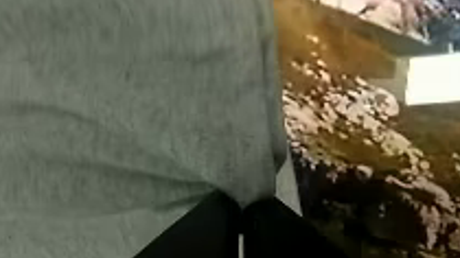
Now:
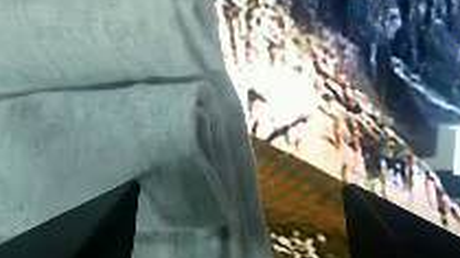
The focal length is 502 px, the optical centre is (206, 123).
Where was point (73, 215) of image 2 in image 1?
on the gripper
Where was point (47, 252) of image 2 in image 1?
on the gripper
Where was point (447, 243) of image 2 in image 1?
on the gripper
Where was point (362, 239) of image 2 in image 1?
on the gripper
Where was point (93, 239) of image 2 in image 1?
on the gripper
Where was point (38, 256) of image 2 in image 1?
on the gripper
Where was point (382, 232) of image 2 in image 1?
on the gripper
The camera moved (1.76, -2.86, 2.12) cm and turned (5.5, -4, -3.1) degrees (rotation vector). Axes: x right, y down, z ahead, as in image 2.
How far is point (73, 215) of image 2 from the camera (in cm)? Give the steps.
Same point in image 1: it moves with the camera, so can't triangulate
Estimated depth ~ 13.2 cm
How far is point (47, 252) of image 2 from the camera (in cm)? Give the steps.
Same point in image 1: it moves with the camera, so can't triangulate
Estimated depth ~ 11.0 cm
